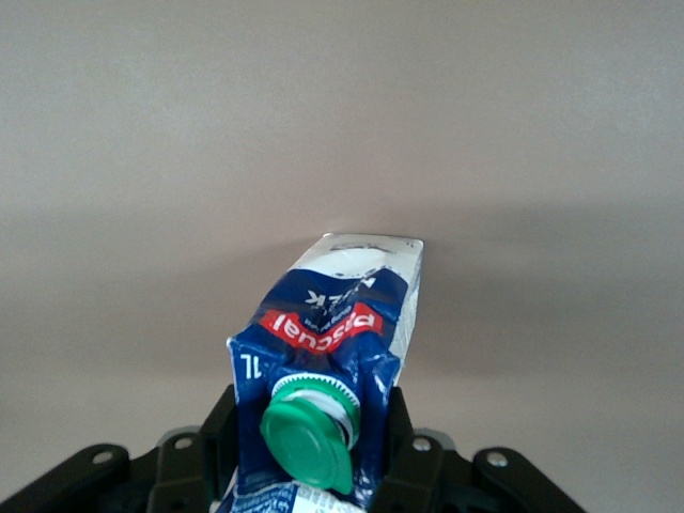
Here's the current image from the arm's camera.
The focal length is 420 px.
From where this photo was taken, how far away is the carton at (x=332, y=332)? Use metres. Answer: Its depth is about 0.150 m.
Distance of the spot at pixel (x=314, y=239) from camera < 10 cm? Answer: no
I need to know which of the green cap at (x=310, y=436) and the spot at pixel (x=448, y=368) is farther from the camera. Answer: The farther one is the spot at pixel (x=448, y=368).
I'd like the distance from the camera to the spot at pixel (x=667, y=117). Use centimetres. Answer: 28.3 cm from the camera.
